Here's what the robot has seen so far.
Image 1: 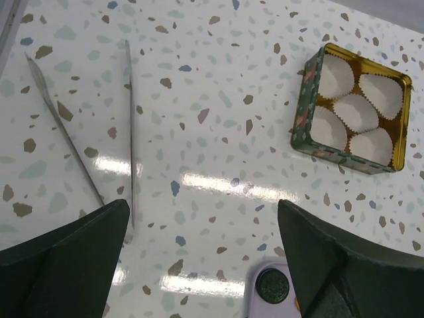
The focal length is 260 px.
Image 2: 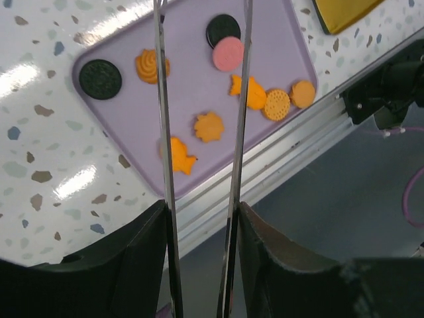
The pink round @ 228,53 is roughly 4.2 centimetres across.
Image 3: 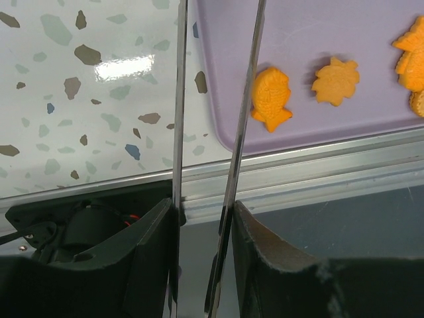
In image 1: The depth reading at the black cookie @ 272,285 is 36.0 centimetres.
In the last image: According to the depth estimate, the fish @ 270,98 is 23.1 centimetres from the camera.
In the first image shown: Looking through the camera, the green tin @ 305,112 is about 39.8 centimetres away.
